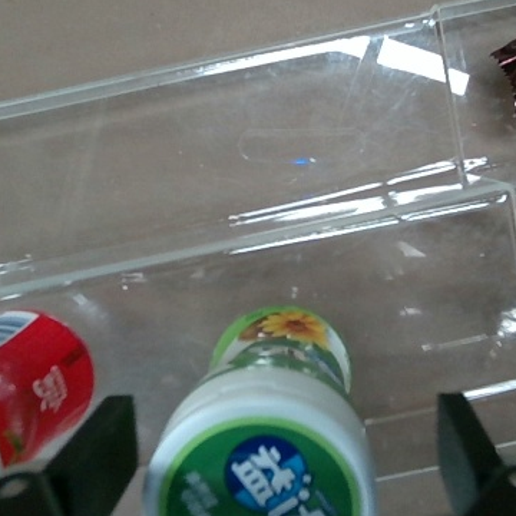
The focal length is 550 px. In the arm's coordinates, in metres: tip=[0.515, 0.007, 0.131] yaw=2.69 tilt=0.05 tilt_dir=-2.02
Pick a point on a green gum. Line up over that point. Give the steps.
Green gum: pixel (261, 460)
Going straight down, the gripper lands at: (291, 402)
Gap right in the picture ≈ -0.004 m
Gap up in the picture ≈ 0.000 m
Picture right, in the arm's axes = (cos(yaw), sin(yaw)) = (cos(2.69), sin(2.69)) = (-0.900, 0.436)
Picture up, in the arm's axes = (-sin(yaw), cos(yaw)) = (-0.436, -0.900)
Move = gap right × picture right + gap up × picture up = -0.004 × (-0.900, 0.436) + 0.000 × (-0.436, -0.900) = (0.004, -0.002) m
Target = tip + move = (0.515, 0.007) + (0.004, -0.002) = (0.519, 0.005) m
Length of the move = √(0.004² + (-0.002)²) = 0.004 m
Lined up already (within 0.02 m)? 0.004 < 0.02, so yes
